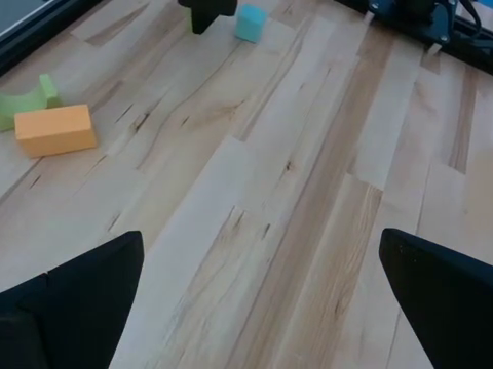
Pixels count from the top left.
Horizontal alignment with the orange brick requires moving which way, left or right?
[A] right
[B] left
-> B
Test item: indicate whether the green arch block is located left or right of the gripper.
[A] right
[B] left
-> B
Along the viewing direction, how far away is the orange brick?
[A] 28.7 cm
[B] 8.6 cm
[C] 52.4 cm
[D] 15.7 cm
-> A
